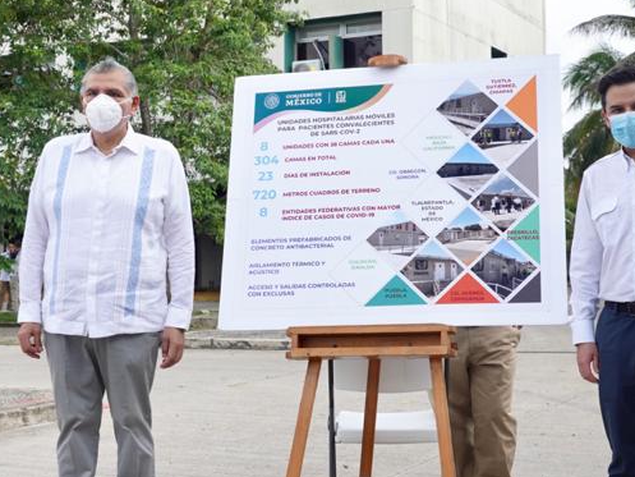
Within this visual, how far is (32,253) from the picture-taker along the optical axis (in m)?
4.89

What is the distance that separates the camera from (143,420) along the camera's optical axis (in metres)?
4.72

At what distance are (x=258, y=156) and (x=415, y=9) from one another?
961 inches

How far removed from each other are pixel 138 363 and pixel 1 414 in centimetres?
462

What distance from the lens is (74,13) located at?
21.6 metres

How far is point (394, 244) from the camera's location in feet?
15.6

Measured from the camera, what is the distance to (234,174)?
16.4 feet

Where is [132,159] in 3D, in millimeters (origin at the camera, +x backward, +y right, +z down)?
(-4801, -798, -341)

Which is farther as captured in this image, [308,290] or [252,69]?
[252,69]

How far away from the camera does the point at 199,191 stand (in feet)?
70.0

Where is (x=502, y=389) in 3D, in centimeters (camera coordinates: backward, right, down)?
(-534, 87, 71)

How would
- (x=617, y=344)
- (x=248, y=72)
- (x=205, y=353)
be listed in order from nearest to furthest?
(x=617, y=344) < (x=205, y=353) < (x=248, y=72)

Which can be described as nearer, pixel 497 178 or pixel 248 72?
pixel 497 178

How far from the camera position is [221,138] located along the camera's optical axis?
21377mm

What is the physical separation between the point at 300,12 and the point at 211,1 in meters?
8.32

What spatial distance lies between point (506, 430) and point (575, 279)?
1093 mm

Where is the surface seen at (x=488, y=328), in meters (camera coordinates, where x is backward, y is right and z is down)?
(-5.40, 0.82, 0.43)

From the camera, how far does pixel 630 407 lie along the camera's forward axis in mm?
4318

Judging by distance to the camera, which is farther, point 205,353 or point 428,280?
point 205,353

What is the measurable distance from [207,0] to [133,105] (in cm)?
1659

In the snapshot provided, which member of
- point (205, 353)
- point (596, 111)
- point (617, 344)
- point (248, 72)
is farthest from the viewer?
point (596, 111)

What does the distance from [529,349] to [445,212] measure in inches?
451

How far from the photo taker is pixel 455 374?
5.44 m
